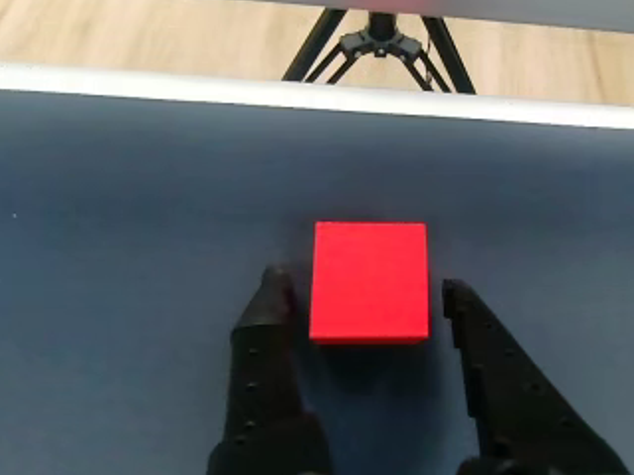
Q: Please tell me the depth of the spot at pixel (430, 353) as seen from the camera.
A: Roughly 16.2 cm.
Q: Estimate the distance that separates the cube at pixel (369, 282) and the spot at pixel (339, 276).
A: Roughly 0.8 cm.
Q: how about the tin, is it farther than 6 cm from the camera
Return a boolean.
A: Not found.
